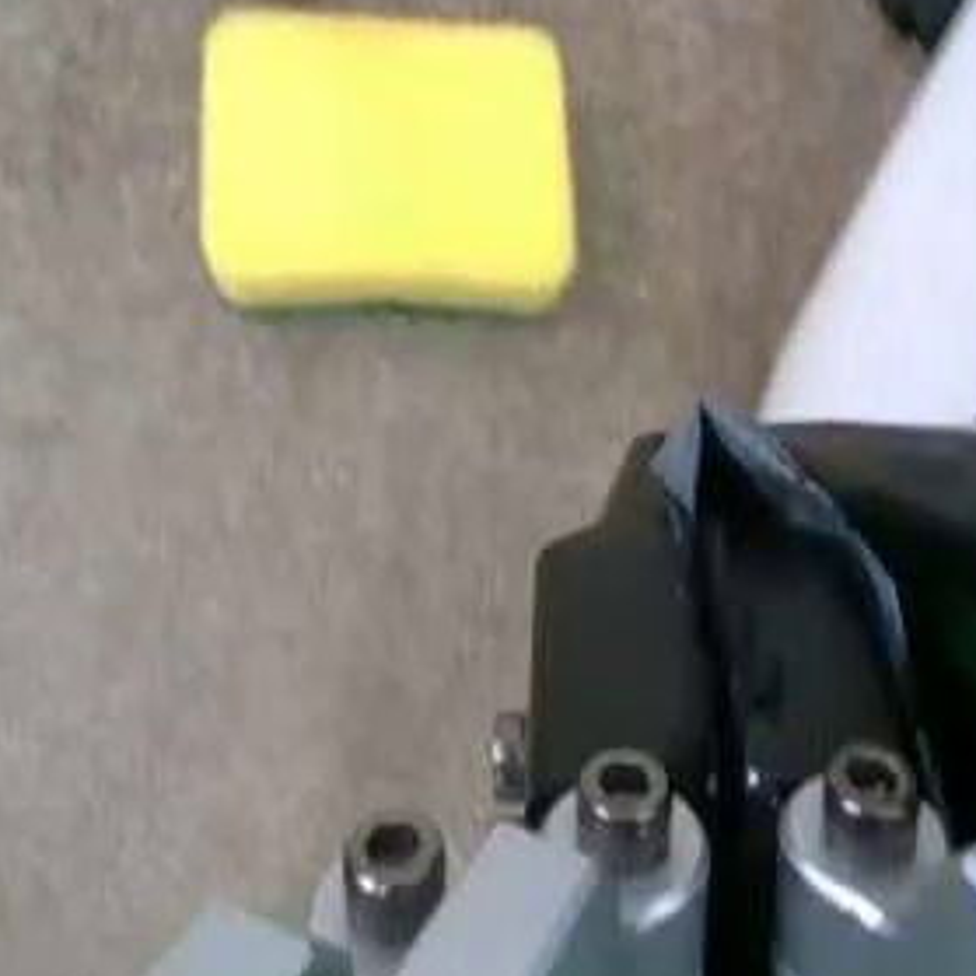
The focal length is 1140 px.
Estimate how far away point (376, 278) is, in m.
0.345
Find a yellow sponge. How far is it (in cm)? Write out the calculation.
Pixel: (390, 159)
Edge pixels: (199, 158), (570, 163)
Apparent size = sqrt((570 - 199)^2 + (163 - 158)^2) = 371 px
Real size ≈ 11.3 cm
Depth = focal length * real size / apparent size = 1140 * 11.3 / 371 = 34.7 cm
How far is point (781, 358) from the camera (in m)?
0.365
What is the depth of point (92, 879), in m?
0.304
